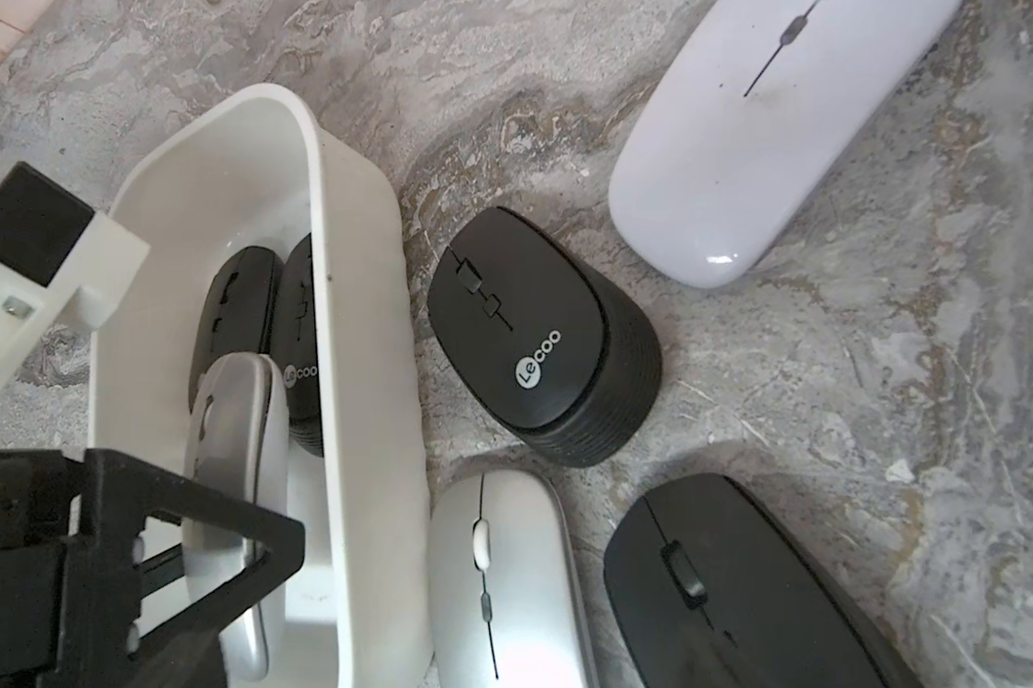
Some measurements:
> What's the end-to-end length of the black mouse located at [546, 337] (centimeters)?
9.7
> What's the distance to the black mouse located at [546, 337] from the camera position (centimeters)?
20.1
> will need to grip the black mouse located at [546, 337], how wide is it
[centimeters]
5.7
